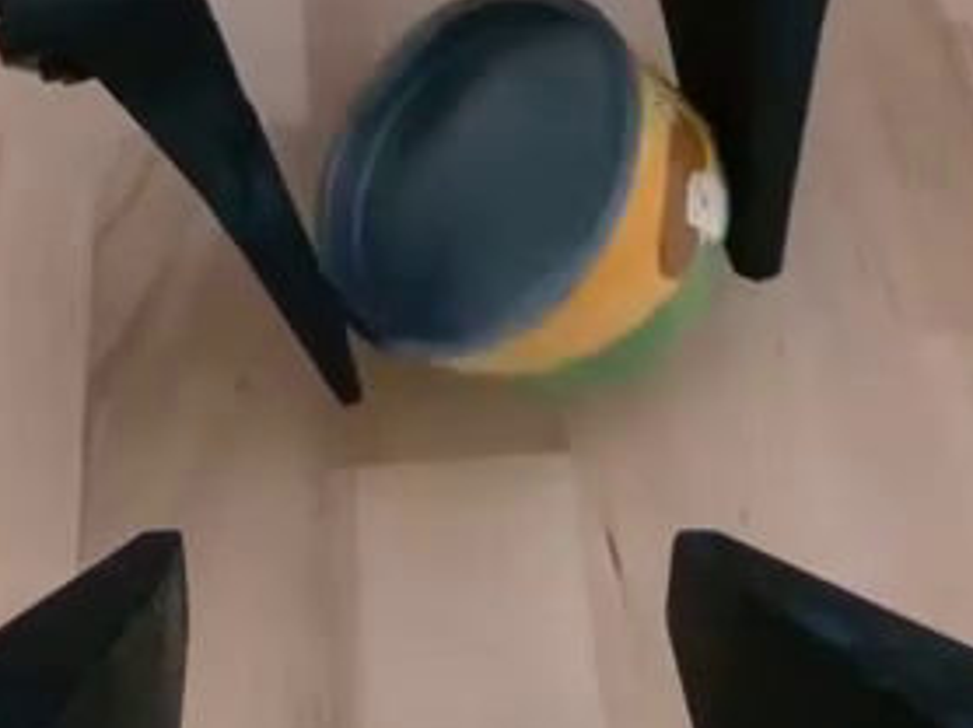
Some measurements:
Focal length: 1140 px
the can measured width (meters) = 0.059
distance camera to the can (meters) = 0.178
